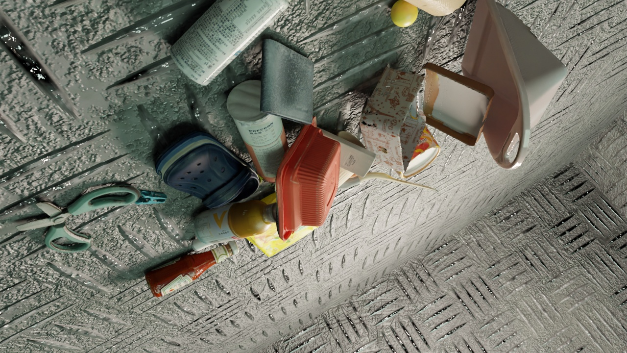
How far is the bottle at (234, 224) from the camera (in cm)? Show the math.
Edge pixels: (194, 230), (272, 214)
Real span parallel to the image plane ≈ 14.9 cm
Span in the image = √((272 - 194)² + (230 - 214)²) = 80 px
Focal length ≈ 450 px
Distance = focal length · real span / span in the image = 450 · 14.9 / 80 = 83.8 cm
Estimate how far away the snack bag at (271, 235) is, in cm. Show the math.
Edge pixels: (262, 198), (306, 235)
Real span parallel to the image plane ≈ 13.3 cm
Span in the image = √((306 - 262)² + (235 - 198)²) = 57 px
Distance = focal length · real span / span in the image = 450 · 13.3 / 57 = 105.0 cm
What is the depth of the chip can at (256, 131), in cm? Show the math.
Edge pixels: (231, 90), (275, 181)
Real span parallel to the image plane ≈ 16.2 cm
Span in the image = √((275 - 231)² + (181 - 90)²) = 101 px
Distance = focal length · real span / span in the image = 450 · 16.2 / 101 = 72.2 cm
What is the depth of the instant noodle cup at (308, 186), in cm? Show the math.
Edge pixels: (314, 118), (305, 225)
Real span parallel to the image plane ≈ 18.6 cm
Span in the image = √((314 - 305)² + (225 - 118)²) = 107 px
Distance = focal length · real span / span in the image = 450 · 18.6 / 107 = 78.2 cm
